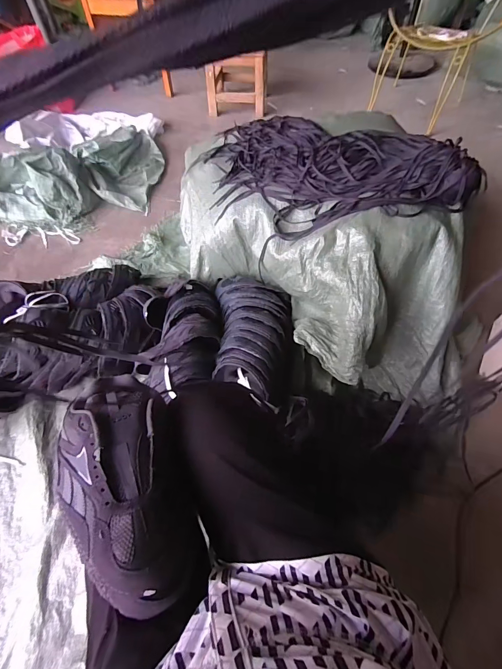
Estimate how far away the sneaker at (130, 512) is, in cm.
38.8
